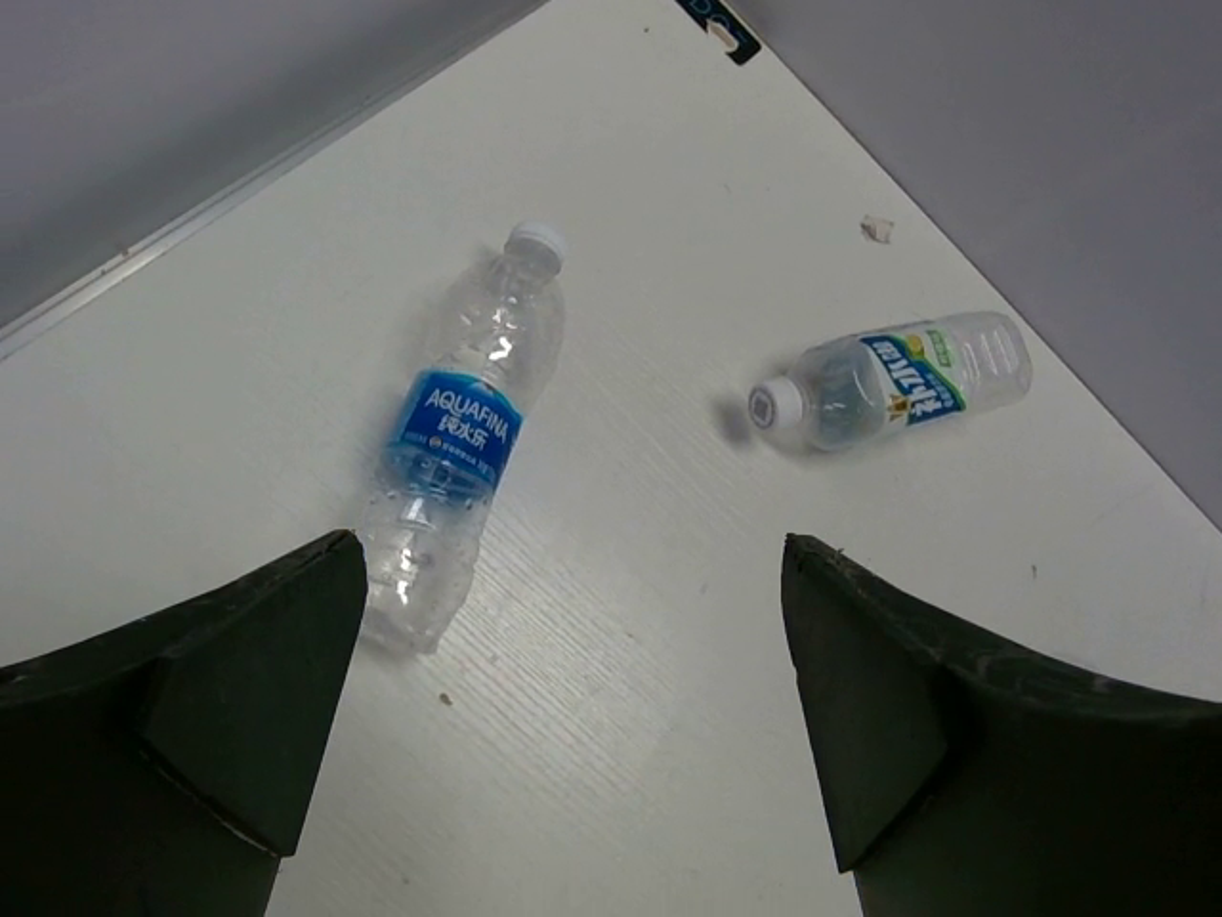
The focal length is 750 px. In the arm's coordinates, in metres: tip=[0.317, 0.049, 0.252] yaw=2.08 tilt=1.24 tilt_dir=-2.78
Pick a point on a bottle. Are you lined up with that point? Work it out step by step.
Bottle: pixel (499, 329)
Spot straight below the gripper: (403, 642)
Gap right in the picture: about 0.028 m
Gap up in the picture: about 0.144 m
Picture right, in the arm's axes = (cos(yaw), sin(yaw)) = (cos(2.08), sin(2.08)) = (-0.487, 0.873)
Picture up, in the arm's axes = (-sin(yaw), cos(yaw)) = (-0.873, -0.487)
Move = gap right * picture right + gap up * picture up = 0.028 * (-0.487, 0.873) + 0.144 * (-0.873, -0.487) = (-0.139, -0.046) m
Target = tip + move = (0.317, 0.049) + (-0.139, -0.046) = (0.178, 0.003) m
Length of the move = sqrt((-0.139)^2 + (-0.046)^2) = 0.146 m
Lined up (within 0.02 m)? 0.146 >= 0.02, so no
